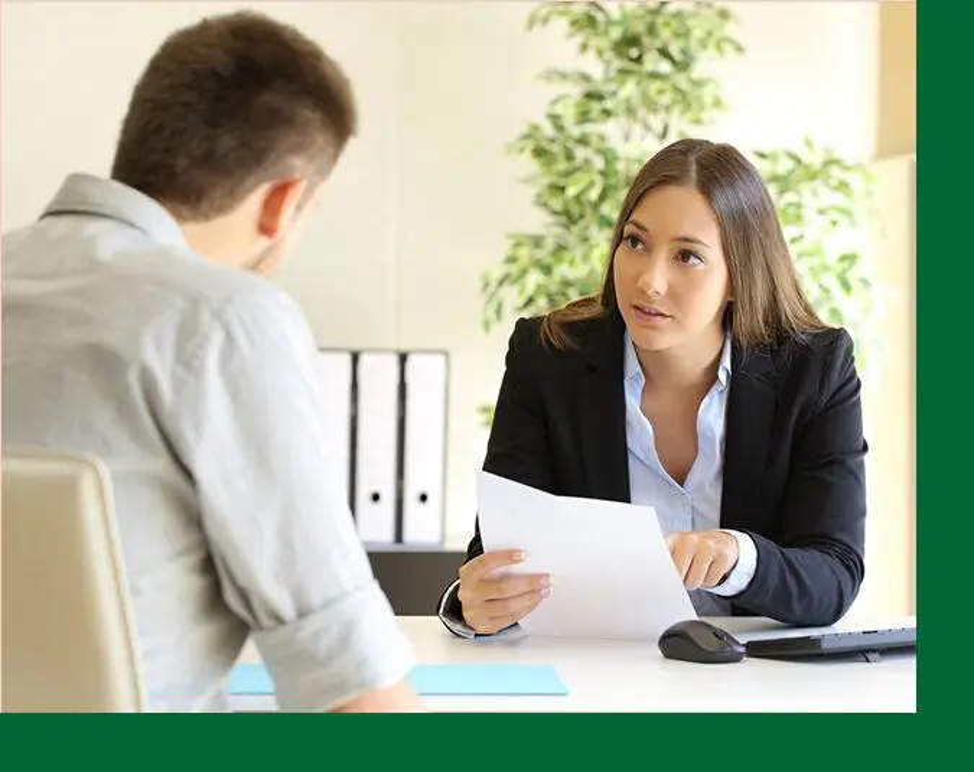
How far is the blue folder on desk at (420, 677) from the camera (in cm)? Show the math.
Opposite edges: (231, 677), (561, 677)
Physical span ≈ 27.9 cm
Span in the image = 561 - 231 = 330 px
Focal length ≈ 2640 px
Depth = focal length * physical span / span in the image = 2640 * 27.9 / 330 = 223.2 cm
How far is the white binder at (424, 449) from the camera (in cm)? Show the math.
Opposite edges: (426, 351), (423, 546)
Physical span ≈ 27.4 cm
Span in the image = sqrt((426 - 423)^2 + (546 - 351)^2) = 195 px
Depth = focal length * physical span / span in the image = 2640 * 27.4 / 195 = 371.0 cm
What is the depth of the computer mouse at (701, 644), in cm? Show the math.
Opposite edges: (658, 640), (745, 651)
Physical span ≈ 7.7 cm
Span in the image = sqrt((745 - 658)^2 + (651 - 640)^2) = 88 px
Depth = focal length * physical span / span in the image = 2640 * 7.7 / 88 = 231.0 cm
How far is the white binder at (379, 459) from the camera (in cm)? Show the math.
Opposite edges: (379, 351), (374, 543)
Physical span ≈ 26.8 cm
Span in the image = sqrt((379 - 374)^2 + (543 - 351)^2) = 192 px
Depth = focal length * physical span / span in the image = 2640 * 26.8 / 192 = 368.5 cm
